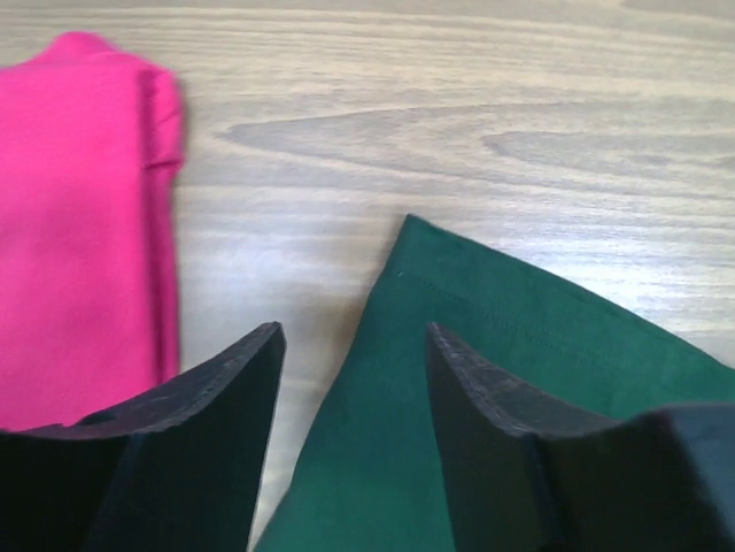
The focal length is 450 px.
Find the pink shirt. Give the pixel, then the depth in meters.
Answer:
(80, 220), 0.182 meters

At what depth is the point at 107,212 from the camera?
0.597 ft

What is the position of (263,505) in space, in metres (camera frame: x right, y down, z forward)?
(-0.051, 0.106, 0.212)

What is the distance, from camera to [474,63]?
20.6cm

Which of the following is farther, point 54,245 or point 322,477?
point 322,477

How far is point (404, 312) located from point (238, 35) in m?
0.148

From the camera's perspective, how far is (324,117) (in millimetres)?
206

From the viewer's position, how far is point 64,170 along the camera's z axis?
0.180 meters

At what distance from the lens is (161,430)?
0.218ft

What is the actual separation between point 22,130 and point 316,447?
0.600 ft

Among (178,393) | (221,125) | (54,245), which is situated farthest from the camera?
(221,125)

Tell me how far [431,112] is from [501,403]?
0.528ft

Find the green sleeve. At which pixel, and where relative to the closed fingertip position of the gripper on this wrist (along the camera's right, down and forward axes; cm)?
(419, 305), offset (2.9, -0.6, 5.9)

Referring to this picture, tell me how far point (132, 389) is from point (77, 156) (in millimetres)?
98

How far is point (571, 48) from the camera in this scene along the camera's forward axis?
0.679 feet

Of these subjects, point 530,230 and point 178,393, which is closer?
point 178,393

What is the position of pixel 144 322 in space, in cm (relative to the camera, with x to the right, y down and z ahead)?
(-9.6, 1.7, 18.9)

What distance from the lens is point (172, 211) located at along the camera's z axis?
20.5cm

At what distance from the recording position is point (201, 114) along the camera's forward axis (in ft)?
0.669
